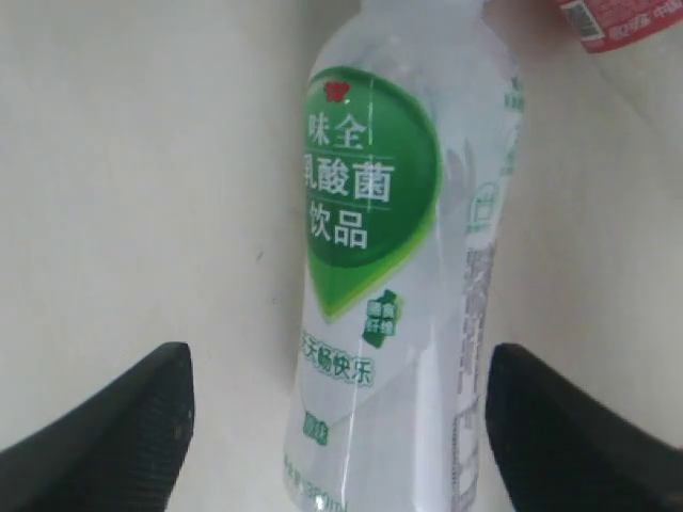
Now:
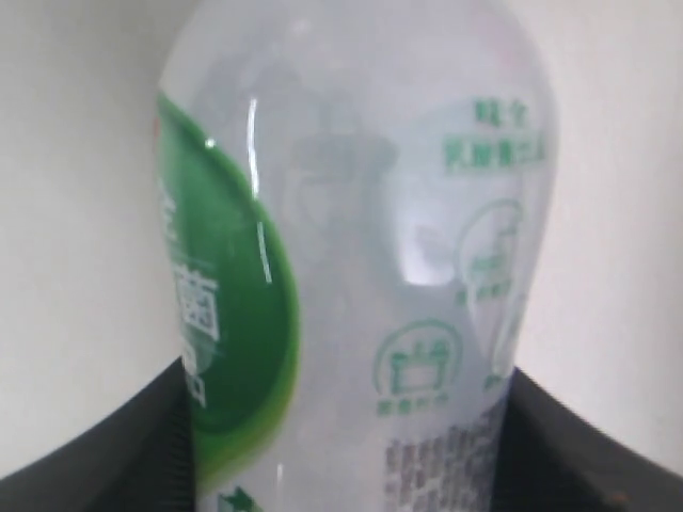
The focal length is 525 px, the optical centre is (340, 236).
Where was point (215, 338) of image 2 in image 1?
moved
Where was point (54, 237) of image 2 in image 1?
[49, 237]
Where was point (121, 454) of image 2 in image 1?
on the gripper
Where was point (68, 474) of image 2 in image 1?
on the gripper
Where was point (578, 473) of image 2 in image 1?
on the gripper
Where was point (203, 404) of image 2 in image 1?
on the gripper
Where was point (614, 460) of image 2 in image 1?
on the gripper
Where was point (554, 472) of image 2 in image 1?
on the gripper
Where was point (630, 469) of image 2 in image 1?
on the gripper
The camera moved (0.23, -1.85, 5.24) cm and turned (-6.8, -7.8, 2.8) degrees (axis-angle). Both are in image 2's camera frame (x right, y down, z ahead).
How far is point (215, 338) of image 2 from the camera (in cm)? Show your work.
In image 1: it moved, so can't triangulate
Depth by eye ≈ 8.1 cm
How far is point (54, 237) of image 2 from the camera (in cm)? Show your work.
In image 1: (49, 237)
Lens distortion: small
With the camera's turn undone = (49, 237) rotated by (6.8, 7.8, -2.8) degrees = (134, 188)
Disparity in x = 134 - 54 = 80 px
Pixels from centre = 134 - 340 = -206 px
Depth = (focal length * move right - pixels from centre * move ahead) / disparity = (525 * 0.23 - (-206) * 5.24) / 80 = (120.75 - (-1079.44)) / 80 = 1200.19 / 80 = 15.0 cm
